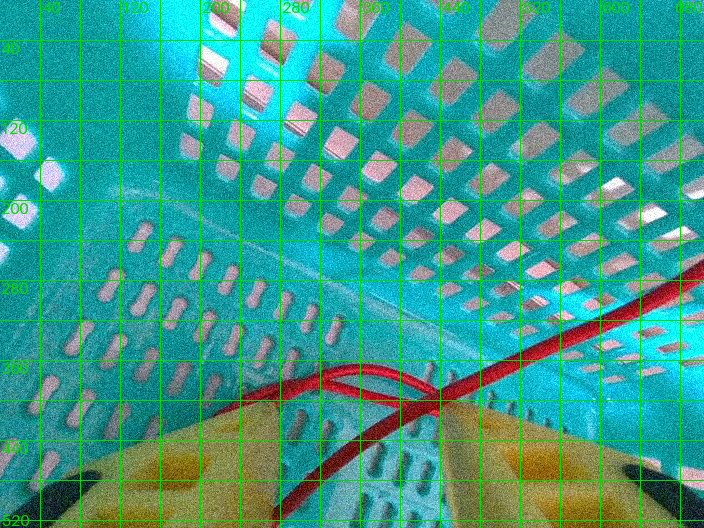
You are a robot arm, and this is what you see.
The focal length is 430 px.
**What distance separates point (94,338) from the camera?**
0.11 meters

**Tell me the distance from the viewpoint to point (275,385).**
0.12 meters

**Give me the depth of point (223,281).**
0.12 meters

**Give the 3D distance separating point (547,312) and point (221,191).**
0.10 meters

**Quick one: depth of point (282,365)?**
0.12 meters

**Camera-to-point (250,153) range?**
0.11 meters

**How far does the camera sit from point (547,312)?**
0.13 meters

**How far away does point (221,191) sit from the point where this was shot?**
0.12 meters

